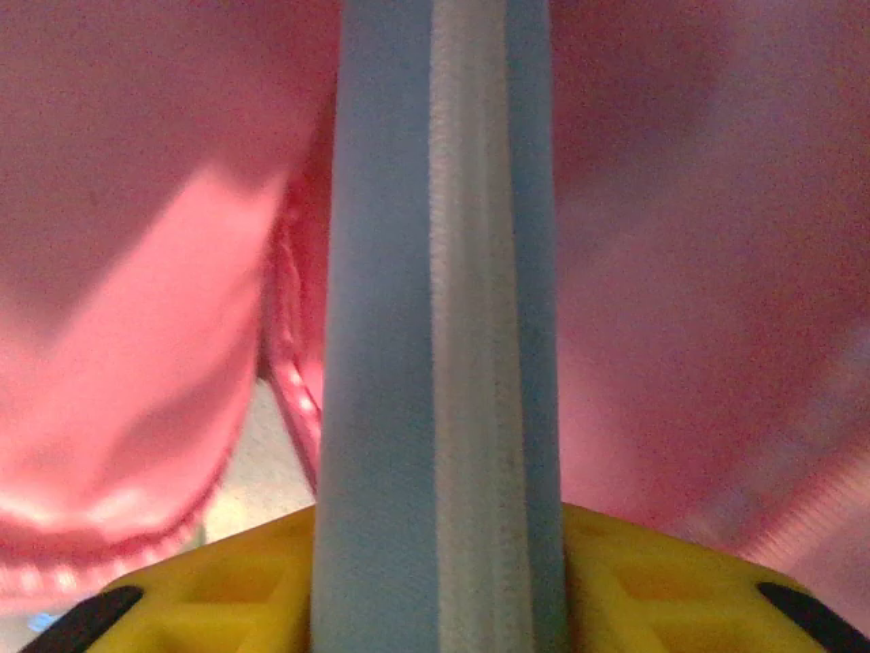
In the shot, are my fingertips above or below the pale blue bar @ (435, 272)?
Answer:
below
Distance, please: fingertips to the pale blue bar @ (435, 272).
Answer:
about 0.052 meters
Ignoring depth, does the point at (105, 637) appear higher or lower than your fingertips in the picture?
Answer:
lower
